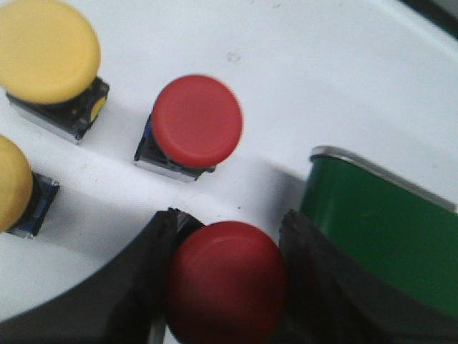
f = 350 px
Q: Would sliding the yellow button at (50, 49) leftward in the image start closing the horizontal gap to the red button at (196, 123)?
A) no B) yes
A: A
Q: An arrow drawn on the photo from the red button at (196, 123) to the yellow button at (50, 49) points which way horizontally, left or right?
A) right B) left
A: B
